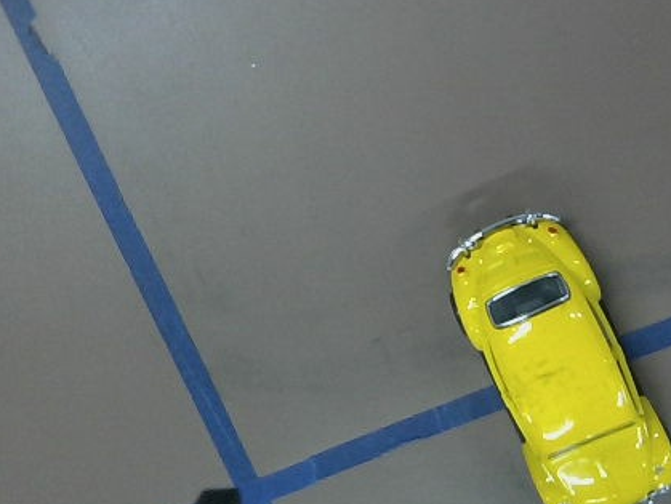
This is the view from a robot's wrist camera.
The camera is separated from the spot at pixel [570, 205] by 25 centimetres.
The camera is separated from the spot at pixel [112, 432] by 30 centimetres.
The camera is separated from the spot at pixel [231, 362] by 28 centimetres.
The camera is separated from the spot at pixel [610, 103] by 24 centimetres.
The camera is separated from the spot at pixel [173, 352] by 29 centimetres.
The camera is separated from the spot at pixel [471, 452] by 27 centimetres.
